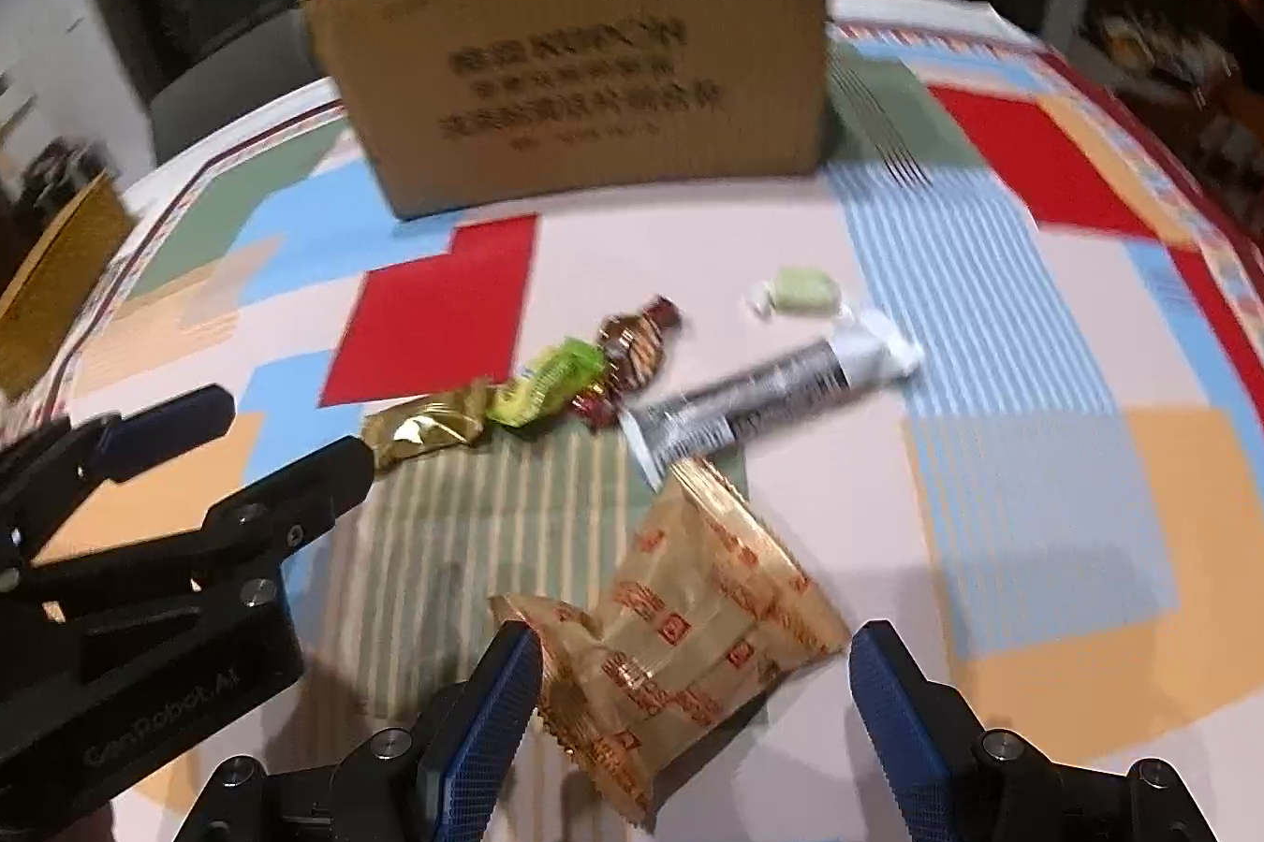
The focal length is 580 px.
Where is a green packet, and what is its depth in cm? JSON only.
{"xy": [552, 382], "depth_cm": 18.7}
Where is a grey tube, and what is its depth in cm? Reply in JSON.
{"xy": [763, 391], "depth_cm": 18.1}
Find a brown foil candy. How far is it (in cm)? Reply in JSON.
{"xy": [637, 344], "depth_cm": 19.6}
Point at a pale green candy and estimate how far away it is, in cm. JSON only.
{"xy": [798, 293], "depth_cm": 21.1}
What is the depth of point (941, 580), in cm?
16.4
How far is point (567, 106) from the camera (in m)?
0.218
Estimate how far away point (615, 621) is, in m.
0.128
